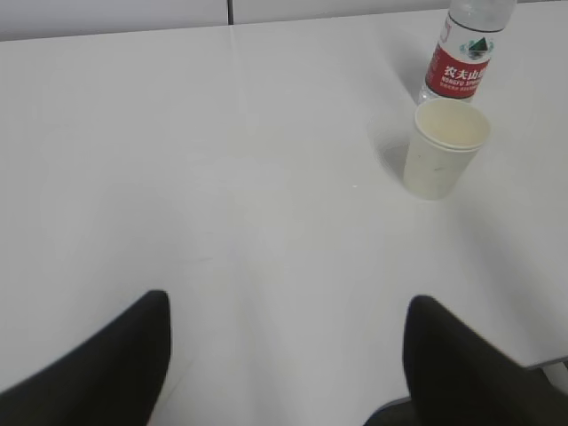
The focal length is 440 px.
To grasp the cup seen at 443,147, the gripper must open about 0.06 m.
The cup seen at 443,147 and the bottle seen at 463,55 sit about 0.15 m from each other.
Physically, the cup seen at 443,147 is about 0.10 m in length.
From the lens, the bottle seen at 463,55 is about 0.49 m away.
